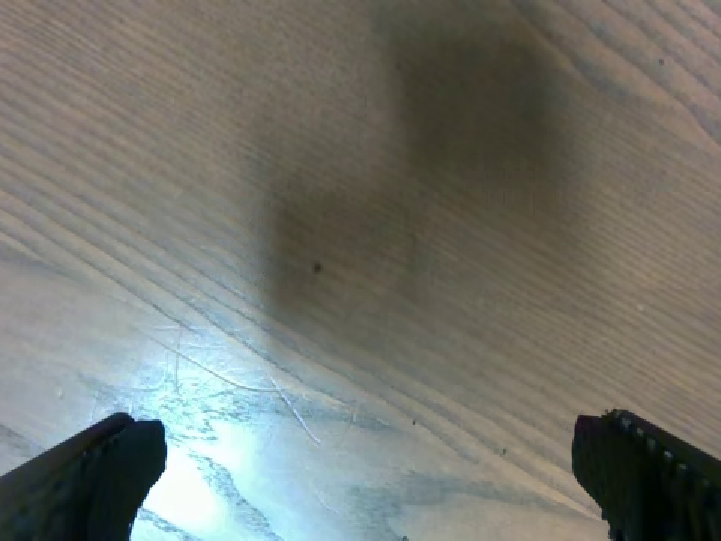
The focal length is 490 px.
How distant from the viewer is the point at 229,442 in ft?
0.666

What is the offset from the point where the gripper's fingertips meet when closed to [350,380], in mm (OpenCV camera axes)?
(-5, 13, 113)

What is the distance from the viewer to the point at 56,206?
0.197 metres

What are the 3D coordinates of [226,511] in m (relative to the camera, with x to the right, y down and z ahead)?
(-0.056, 0.100, 0.203)

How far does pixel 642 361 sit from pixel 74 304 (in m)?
0.249

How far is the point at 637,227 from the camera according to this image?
22.3 cm

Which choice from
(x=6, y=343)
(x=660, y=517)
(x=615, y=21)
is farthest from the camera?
(x=615, y=21)

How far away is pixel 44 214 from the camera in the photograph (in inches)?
7.72

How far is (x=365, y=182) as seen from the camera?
0.686 ft

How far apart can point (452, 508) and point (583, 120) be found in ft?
0.603

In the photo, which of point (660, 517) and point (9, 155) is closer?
point (660, 517)

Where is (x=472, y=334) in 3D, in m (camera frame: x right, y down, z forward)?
(0.049, 0.028, 0.214)

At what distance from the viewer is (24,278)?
19.5cm

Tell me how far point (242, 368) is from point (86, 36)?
5.86 inches

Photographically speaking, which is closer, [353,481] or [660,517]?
[660,517]

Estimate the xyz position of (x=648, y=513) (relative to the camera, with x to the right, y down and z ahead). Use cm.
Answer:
(4.8, 4.1, 8.0)

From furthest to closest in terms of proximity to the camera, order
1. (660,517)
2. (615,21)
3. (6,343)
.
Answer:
1. (615,21)
2. (6,343)
3. (660,517)

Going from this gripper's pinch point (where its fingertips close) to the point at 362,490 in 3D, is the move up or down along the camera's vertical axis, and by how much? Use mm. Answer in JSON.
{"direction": "down", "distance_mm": 61}

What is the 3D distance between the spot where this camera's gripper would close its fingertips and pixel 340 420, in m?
0.117

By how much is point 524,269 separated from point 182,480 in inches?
6.74

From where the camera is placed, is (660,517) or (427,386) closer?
(660,517)

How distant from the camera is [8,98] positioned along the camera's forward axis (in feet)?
0.639

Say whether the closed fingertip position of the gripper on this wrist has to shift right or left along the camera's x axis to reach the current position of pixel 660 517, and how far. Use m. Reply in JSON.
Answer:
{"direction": "right", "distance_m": 0.048}

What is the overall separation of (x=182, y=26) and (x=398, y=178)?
109 mm

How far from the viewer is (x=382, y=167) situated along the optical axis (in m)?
0.210

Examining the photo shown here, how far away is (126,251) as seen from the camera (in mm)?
199

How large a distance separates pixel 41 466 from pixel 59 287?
0.483 ft
